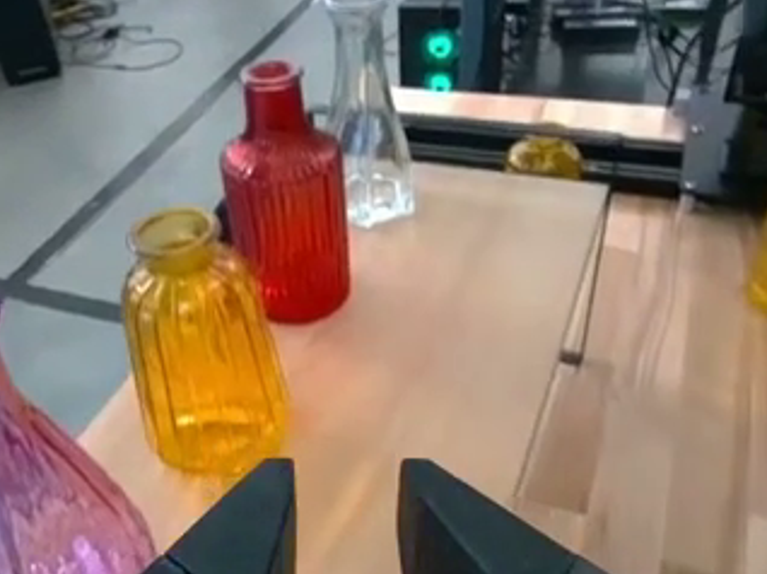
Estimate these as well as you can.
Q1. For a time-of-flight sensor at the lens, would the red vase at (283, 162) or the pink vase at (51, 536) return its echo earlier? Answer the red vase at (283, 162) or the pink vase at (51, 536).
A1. the pink vase

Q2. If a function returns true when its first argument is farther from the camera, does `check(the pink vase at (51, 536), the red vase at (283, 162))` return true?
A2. no

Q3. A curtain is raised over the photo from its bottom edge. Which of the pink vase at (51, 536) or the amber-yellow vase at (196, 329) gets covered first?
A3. the pink vase

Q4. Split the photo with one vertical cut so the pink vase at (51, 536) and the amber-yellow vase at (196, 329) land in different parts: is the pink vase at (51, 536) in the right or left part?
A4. left

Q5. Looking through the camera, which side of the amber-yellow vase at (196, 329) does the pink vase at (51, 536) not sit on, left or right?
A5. right

